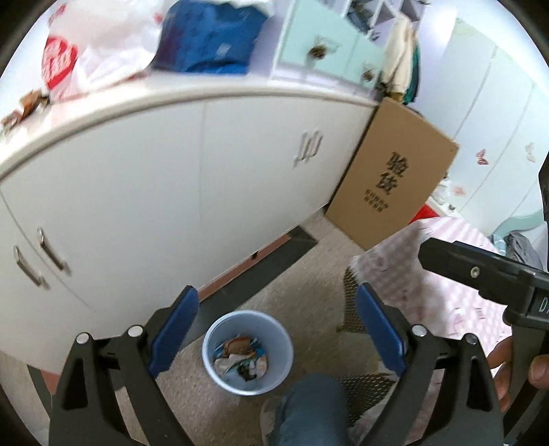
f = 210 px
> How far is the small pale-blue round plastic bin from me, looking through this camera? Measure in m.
0.653 m.
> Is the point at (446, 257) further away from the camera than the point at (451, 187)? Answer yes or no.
No.
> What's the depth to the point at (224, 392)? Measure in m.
0.590 m.
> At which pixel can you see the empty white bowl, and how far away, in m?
I can't find the empty white bowl in this picture.
